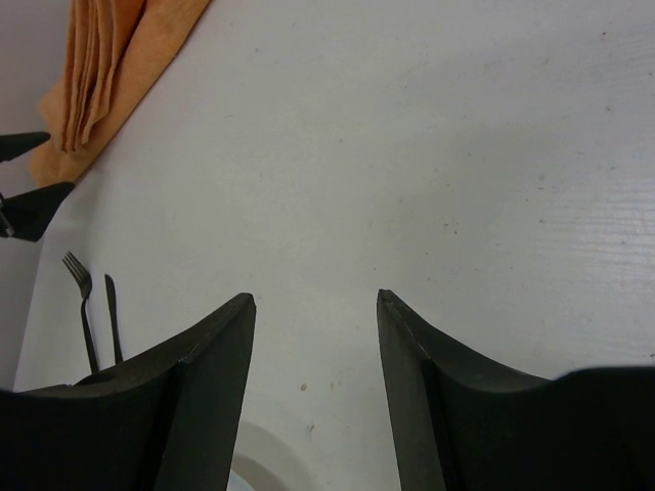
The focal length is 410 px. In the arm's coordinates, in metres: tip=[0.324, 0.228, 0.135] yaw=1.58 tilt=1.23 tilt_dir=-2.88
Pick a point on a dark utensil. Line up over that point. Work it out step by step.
Dark utensil: pixel (110, 285)
Spot straight below the gripper: (426, 320)
Gap right in the picture ~ -0.374 m
Gap up in the picture ~ 0.063 m
Picture right, in the arm's axes = (cos(yaw), sin(yaw)) = (cos(1.58), sin(1.58)) = (-0.009, 1.000)
Picture up, in the arm's axes = (-sin(yaw), cos(yaw)) = (-1.000, -0.009)
Move = gap right * picture right + gap up * picture up = -0.374 * (-0.009, 1.000) + 0.063 * (-1.000, -0.009) = (-0.060, -0.375) m
Target = tip + move = (0.324, 0.228) + (-0.060, -0.375) = (0.264, -0.147) m
Length of the move = sqrt((-0.060)**2 + (-0.375)**2) = 0.380 m
Lined up before moving (within 0.02 m)? 0.380 >= 0.02, so no
